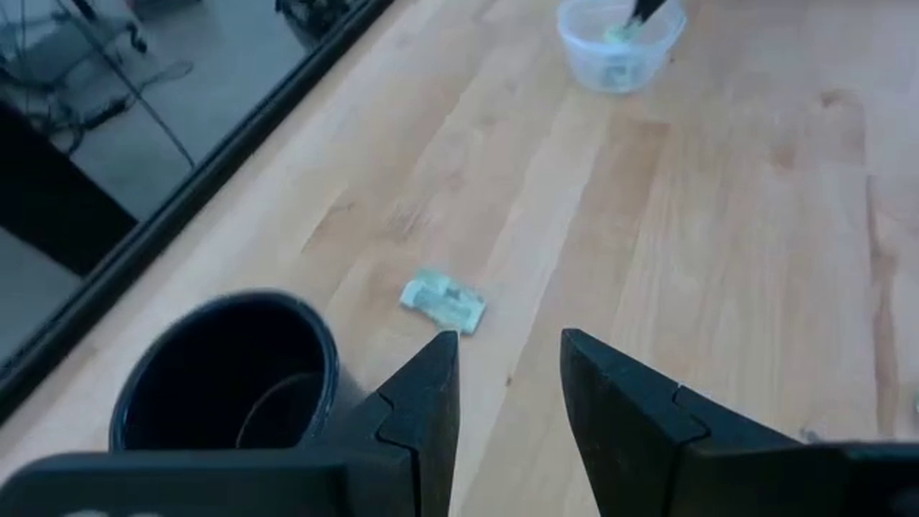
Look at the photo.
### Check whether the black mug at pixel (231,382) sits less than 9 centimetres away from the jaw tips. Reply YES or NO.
NO

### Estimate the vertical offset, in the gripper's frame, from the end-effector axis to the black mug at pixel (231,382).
down 9.8 centimetres

